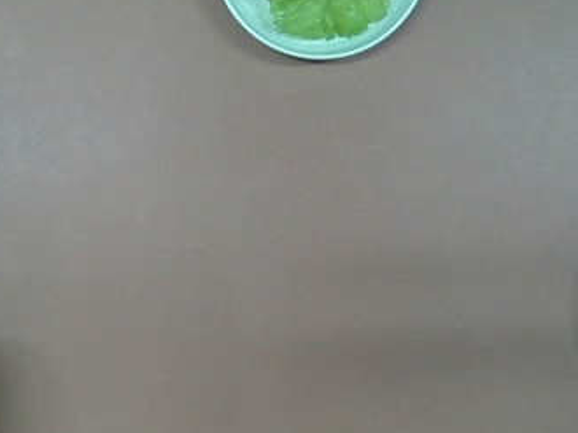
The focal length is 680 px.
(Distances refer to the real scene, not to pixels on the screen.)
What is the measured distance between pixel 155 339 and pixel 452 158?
0.338 metres

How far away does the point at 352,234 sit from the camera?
2.199ft

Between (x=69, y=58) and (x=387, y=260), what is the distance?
14.23 inches

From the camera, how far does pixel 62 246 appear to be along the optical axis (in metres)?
0.642

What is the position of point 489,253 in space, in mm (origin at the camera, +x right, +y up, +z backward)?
(194, -37, -686)

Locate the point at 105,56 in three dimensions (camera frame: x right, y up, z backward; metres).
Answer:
(-0.174, 0.150, -0.638)

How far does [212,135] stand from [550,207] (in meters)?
0.336

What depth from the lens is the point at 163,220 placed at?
651 millimetres

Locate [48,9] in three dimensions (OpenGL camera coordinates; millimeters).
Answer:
(-226, 194, -630)

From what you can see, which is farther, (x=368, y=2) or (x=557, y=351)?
(x=557, y=351)

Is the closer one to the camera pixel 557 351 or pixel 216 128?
pixel 216 128

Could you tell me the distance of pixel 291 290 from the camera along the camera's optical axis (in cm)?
66.7

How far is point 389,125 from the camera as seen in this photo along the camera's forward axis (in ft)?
2.195

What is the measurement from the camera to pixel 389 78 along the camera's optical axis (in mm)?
667

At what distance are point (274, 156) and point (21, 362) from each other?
1.052 ft

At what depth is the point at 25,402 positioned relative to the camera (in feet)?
2.119

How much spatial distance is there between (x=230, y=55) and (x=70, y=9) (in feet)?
0.510

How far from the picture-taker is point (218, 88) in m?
0.650

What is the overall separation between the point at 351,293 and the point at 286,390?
116 mm

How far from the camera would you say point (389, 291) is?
0.677 m
